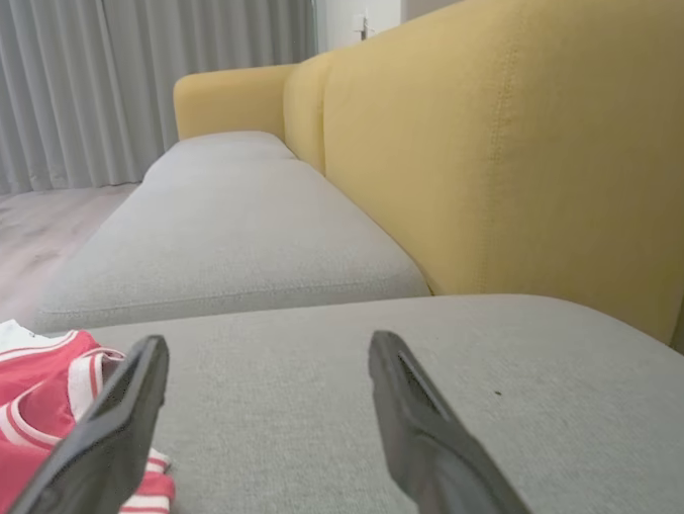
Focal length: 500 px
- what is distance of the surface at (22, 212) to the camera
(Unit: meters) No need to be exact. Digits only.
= 2.83
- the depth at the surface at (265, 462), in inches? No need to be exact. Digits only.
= 11
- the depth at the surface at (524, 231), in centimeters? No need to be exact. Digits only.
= 65
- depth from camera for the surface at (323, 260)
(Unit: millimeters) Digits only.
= 696
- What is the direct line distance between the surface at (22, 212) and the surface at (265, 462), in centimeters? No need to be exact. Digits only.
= 322
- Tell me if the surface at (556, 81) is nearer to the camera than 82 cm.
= Yes.
